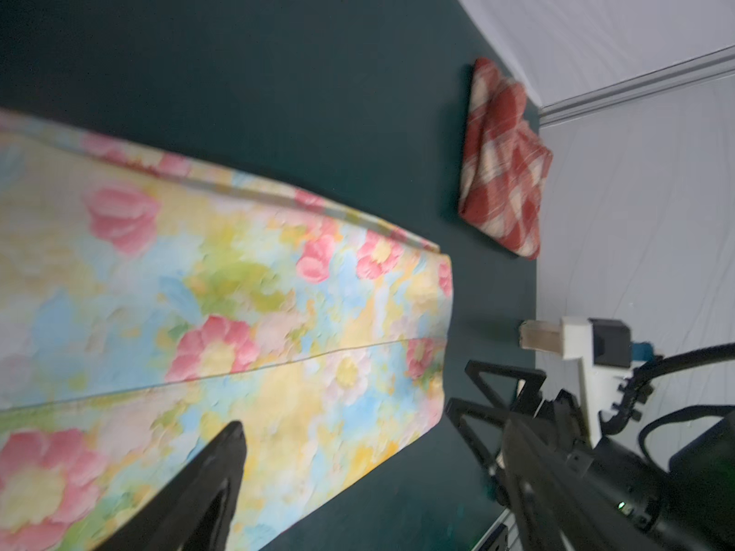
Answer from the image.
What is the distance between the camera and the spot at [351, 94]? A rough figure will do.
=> 27 centimetres.
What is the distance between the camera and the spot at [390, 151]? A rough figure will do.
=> 31 centimetres.
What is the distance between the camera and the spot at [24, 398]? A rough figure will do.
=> 14 centimetres.
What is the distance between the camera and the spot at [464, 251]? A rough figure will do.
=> 41 centimetres.
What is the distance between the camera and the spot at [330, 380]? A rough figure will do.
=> 24 centimetres.
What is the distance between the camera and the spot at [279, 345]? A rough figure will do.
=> 21 centimetres.
